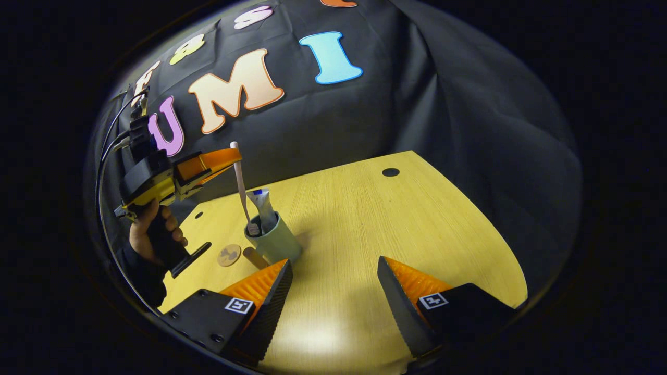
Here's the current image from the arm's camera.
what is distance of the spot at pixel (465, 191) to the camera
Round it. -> 61 cm
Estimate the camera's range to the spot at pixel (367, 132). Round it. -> 57 cm
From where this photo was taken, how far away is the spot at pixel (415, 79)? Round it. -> 43 cm
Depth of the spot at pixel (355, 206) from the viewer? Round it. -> 40 cm
